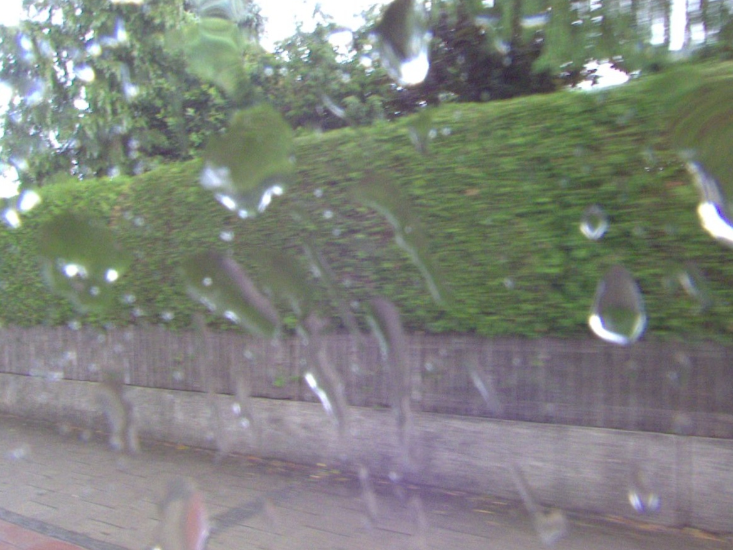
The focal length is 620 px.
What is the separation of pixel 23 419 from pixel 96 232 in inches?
96.0

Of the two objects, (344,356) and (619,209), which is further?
(344,356)

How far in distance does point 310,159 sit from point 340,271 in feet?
2.94

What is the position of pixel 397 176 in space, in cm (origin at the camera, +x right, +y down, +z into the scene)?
(22, -67, 441)

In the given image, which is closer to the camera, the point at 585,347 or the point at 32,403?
the point at 585,347

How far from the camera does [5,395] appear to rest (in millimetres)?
7232

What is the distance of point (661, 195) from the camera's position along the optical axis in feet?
11.6

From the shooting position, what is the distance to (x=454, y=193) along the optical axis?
4.18 metres

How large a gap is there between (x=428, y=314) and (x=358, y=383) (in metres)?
0.80

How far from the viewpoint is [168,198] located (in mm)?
5705

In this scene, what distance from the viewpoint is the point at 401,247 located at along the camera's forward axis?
172 inches

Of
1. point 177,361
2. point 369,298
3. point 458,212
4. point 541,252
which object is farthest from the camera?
point 177,361

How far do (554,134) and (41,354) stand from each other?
597cm

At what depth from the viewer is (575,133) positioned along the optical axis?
3779mm

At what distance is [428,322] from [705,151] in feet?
6.32

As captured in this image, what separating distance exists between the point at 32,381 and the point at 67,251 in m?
1.58

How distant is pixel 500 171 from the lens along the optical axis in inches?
159

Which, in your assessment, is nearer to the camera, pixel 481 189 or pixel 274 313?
pixel 481 189

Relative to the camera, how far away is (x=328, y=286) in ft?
15.3

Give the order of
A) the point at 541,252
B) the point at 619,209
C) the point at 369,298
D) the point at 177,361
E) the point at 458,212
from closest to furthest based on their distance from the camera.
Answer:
1. the point at 619,209
2. the point at 541,252
3. the point at 458,212
4. the point at 369,298
5. the point at 177,361

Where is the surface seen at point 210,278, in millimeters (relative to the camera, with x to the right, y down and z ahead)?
(-1353, 26, 5363)

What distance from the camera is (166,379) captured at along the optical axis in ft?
19.0

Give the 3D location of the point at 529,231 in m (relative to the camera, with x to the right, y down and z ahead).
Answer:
(1.03, -0.26, 3.91)
